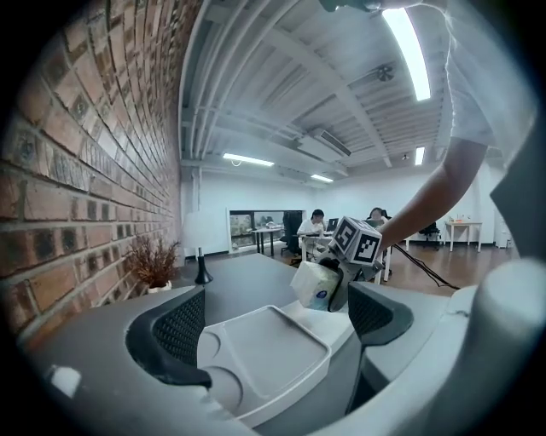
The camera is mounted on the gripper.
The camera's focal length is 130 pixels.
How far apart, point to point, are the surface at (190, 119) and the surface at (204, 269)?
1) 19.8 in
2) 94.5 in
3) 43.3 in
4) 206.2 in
2
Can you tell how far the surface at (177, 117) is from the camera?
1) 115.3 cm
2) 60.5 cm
1
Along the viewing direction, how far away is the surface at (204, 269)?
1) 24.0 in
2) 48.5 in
1
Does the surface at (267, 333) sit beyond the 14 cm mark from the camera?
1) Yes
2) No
1
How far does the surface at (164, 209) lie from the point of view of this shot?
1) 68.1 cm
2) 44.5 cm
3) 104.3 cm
3
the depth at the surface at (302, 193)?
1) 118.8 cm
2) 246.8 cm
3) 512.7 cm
3
